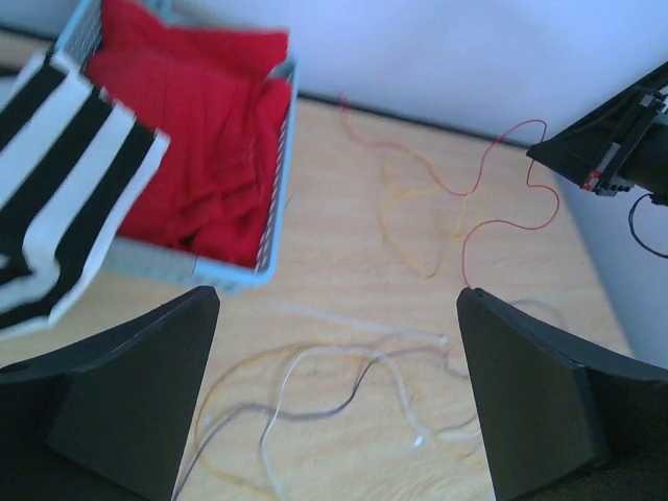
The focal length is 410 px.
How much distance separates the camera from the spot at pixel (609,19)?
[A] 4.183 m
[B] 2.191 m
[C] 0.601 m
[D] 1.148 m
[C] 0.601 m
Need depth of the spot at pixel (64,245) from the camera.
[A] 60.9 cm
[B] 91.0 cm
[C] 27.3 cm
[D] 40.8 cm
[C] 27.3 cm
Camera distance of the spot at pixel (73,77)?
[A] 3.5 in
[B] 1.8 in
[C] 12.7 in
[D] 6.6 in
[C] 12.7 in
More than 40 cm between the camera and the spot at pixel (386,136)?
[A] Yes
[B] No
[A] Yes
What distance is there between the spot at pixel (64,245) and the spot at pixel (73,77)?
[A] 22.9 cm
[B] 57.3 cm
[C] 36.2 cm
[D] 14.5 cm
[D] 14.5 cm
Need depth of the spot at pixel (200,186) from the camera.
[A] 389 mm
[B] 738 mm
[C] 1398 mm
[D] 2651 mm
[A] 389 mm
